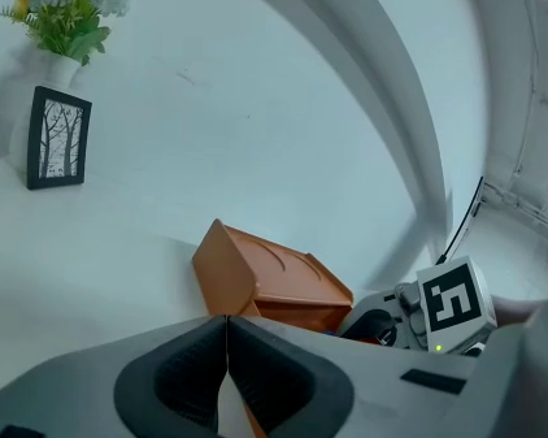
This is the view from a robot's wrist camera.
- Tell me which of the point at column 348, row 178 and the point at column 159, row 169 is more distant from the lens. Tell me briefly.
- Probably the point at column 348, row 178.
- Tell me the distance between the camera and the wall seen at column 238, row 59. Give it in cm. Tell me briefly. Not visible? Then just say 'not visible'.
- Roughly 44.5 cm from the viewpoint.
